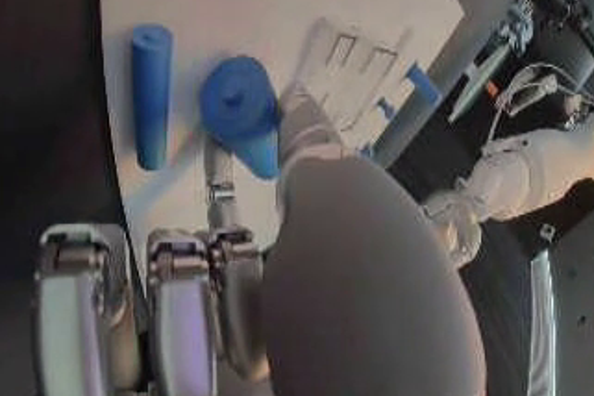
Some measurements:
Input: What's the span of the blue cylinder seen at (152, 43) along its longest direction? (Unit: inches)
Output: I'd say 1.8 inches.
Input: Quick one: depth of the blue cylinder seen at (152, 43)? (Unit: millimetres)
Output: Roughly 66 millimetres from the viewpoint.
